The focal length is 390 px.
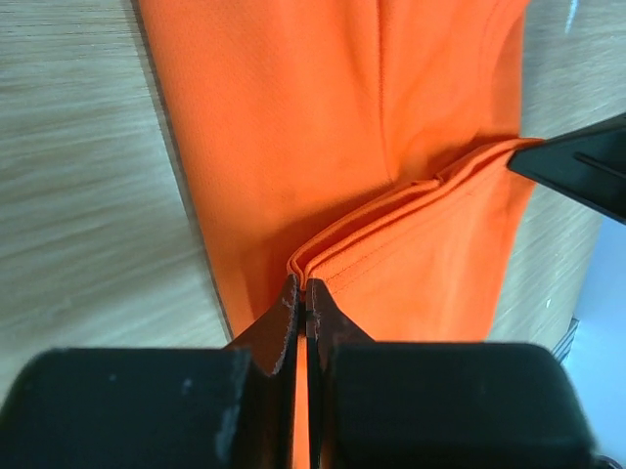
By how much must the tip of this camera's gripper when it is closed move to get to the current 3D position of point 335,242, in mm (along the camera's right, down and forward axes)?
(13, -15, 27)

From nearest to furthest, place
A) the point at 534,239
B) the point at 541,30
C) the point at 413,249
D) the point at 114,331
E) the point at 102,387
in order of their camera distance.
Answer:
the point at 102,387
the point at 114,331
the point at 413,249
the point at 541,30
the point at 534,239

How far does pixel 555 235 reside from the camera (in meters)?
0.46

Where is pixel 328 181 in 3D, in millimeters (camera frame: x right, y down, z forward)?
(6, -25, 175)

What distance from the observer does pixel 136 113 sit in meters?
0.12

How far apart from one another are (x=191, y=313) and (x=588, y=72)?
1.374ft

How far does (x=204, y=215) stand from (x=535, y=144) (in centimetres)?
22.2

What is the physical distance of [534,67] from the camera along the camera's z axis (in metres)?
0.29

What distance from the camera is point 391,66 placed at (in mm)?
175

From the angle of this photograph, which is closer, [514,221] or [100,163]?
[100,163]

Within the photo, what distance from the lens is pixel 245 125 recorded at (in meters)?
0.14

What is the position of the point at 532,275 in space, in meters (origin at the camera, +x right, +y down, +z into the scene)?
(0.257, 0.045, 0.447)

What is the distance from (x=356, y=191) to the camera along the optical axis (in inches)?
7.43

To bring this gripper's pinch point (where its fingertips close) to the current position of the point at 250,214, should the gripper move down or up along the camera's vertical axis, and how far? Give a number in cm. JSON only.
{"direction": "up", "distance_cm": 2.7}

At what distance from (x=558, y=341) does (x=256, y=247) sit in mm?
705

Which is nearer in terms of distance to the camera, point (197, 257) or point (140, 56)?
point (140, 56)

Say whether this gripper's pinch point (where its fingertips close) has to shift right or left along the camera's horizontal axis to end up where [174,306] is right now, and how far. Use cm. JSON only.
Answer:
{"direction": "left", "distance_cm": 5.2}

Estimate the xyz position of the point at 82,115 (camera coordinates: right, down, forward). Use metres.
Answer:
(-0.068, -0.035, 0.111)

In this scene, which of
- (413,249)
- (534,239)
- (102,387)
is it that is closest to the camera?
(102,387)

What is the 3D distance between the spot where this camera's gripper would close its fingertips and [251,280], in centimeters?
2.8

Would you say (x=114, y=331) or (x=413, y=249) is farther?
(x=413, y=249)

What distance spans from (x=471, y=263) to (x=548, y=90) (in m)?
0.17

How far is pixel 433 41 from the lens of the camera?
0.630 ft

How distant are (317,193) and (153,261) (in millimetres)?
75

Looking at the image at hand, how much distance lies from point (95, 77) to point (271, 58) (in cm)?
5.8

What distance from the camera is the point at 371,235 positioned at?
0.18 metres

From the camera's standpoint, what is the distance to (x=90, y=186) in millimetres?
118
